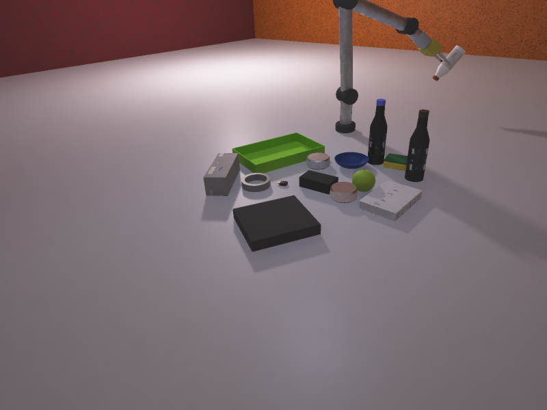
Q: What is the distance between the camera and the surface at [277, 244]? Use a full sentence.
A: The range from the camera to the surface at [277, 244] is 0.98 m.
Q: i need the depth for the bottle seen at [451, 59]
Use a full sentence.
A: Along the camera's viewing axis, the bottle seen at [451, 59] is 1.75 m out.
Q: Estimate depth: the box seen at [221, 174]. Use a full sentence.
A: Looking through the camera, the box seen at [221, 174] is about 1.22 m away.
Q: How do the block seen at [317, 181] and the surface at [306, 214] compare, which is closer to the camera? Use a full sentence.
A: Of the block seen at [317, 181] and the surface at [306, 214], the lower depth value goes to the surface at [306, 214].
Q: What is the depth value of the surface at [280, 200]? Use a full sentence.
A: The range from the camera to the surface at [280, 200] is 1.12 m.
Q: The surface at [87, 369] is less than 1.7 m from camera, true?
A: Yes.
